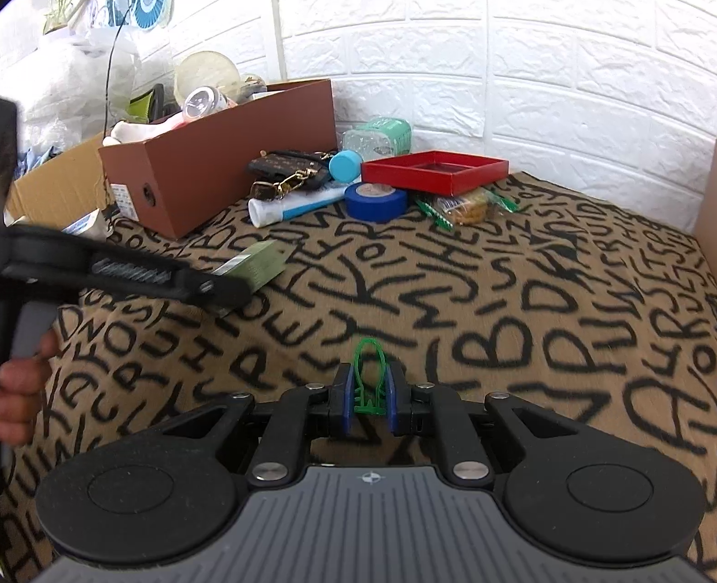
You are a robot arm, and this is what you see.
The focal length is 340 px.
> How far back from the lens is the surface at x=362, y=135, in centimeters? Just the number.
33.9
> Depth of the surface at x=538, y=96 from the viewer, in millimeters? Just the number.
308
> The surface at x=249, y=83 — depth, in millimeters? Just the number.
369
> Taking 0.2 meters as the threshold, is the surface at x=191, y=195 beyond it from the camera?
yep
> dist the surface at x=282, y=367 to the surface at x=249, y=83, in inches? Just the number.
14.8
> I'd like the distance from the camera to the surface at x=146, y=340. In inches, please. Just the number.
7.8
